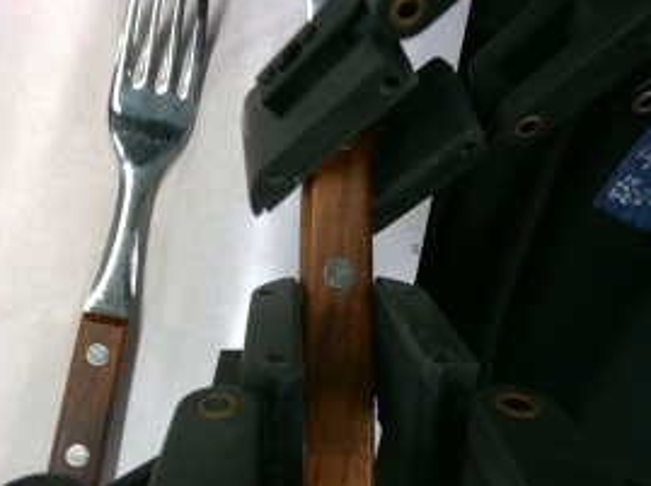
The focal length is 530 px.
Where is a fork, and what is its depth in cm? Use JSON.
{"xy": [156, 88], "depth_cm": 15.1}
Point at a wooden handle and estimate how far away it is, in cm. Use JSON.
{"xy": [98, 354], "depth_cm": 13.9}
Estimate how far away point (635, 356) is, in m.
0.19
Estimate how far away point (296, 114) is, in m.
0.09
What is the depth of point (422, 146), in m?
0.10
